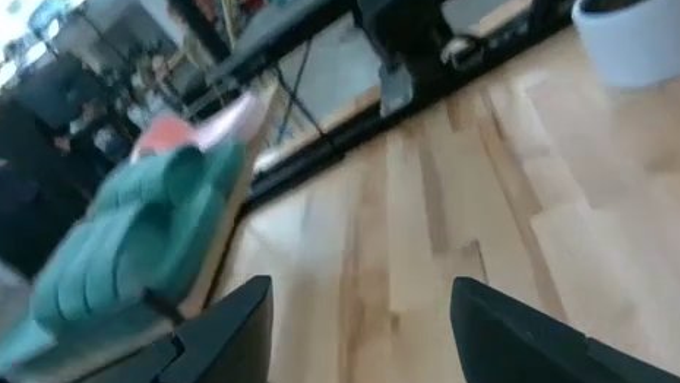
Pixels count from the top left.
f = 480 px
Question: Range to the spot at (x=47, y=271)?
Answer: 13.1 in

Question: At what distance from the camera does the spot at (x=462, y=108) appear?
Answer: 22.9 in

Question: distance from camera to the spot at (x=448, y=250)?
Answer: 16.5 in

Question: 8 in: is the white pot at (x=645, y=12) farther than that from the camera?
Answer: yes

